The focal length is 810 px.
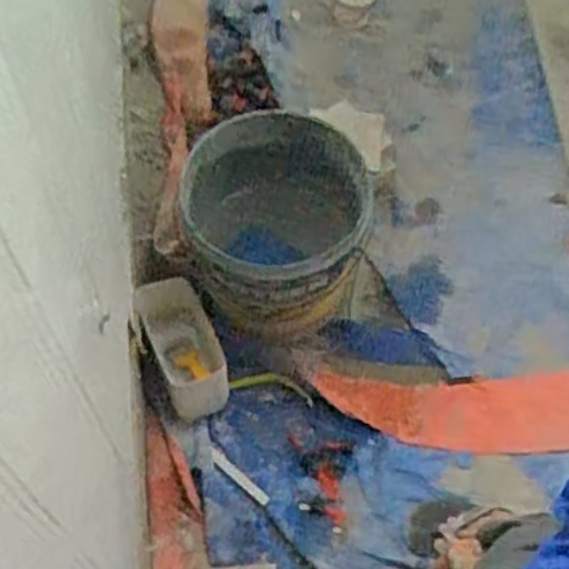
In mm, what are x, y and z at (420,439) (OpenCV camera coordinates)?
(248, 282, 1457)

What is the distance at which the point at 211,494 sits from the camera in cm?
137.9

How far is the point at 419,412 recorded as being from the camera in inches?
57.87

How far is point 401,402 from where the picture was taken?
1.484 m

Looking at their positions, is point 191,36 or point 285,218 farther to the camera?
point 191,36

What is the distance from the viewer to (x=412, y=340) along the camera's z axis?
1.594 m

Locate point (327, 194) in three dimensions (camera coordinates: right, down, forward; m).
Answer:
(0.079, -0.164, 1.489)

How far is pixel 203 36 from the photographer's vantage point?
186.9 cm

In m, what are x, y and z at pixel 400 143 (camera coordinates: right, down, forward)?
(0.238, -0.289, 1.678)

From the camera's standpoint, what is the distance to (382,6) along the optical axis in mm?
1995

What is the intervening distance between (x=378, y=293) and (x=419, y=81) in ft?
2.016

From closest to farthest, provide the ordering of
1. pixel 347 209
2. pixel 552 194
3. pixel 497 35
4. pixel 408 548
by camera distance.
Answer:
pixel 408 548 → pixel 347 209 → pixel 552 194 → pixel 497 35

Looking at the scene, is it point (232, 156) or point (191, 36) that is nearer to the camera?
point (232, 156)

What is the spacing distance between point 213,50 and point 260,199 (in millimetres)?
536

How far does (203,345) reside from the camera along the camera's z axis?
56.87 inches

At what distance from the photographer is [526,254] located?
1700 millimetres

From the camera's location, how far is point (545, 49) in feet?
6.533

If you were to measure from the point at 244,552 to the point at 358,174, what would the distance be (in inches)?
27.22

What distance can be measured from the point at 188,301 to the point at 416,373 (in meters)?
0.478

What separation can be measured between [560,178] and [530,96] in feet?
0.992

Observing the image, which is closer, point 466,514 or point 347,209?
point 466,514

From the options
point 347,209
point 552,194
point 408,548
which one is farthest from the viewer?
point 552,194

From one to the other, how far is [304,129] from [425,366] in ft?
1.756
